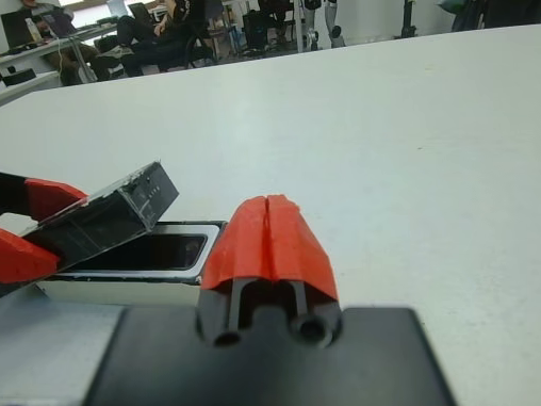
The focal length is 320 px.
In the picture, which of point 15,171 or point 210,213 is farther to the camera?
point 15,171

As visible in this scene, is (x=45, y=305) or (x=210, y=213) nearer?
(x=45, y=305)

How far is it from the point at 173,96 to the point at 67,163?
0.222 meters

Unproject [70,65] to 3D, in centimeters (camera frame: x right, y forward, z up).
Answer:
(-178.0, 291.3, 121.9)

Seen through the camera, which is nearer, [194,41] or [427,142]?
[427,142]

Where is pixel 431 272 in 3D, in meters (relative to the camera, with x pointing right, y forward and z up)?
(0.079, 0.155, -0.034)

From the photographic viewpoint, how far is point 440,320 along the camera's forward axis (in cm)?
13.2

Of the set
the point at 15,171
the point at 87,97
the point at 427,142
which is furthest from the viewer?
the point at 87,97

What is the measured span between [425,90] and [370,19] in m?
3.113

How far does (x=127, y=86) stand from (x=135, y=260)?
0.606m

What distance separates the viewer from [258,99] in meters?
0.438

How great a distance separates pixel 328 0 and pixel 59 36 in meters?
2.239

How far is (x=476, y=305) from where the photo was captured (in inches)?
5.35

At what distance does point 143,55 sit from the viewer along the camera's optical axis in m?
2.661

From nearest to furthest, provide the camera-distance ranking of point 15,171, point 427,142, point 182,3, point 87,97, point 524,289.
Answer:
point 524,289, point 427,142, point 15,171, point 87,97, point 182,3

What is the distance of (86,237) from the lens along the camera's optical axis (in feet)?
0.516

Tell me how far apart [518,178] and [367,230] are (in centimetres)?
10.5

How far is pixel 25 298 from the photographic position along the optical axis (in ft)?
0.612

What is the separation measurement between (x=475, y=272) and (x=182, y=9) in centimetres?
303.1

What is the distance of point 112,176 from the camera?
0.312m

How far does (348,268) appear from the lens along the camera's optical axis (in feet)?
0.545

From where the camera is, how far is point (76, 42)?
2.808 meters

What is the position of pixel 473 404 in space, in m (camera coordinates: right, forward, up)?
(0.070, 0.104, -0.069)
